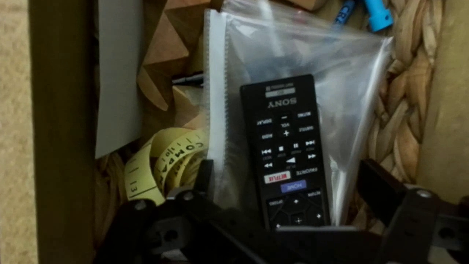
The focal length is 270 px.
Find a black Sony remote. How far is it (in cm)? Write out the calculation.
Location: (289, 146)
Edges: (250, 159), (321, 149)
Apparent size = sqrt((321 - 250)**2 + (159 - 149)**2) = 72 px
Actual size ~ 4.3 cm
Distance = focal length * actual size / apparent size = 270 * 4.3 / 72 = 16.1 cm
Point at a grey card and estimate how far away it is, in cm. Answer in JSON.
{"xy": [119, 73], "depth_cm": 13.6}
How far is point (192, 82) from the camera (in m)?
0.174
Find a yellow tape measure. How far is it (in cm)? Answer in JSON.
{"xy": [164, 164], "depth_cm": 14.8}
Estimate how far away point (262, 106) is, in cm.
15.4
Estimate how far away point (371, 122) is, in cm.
17.7
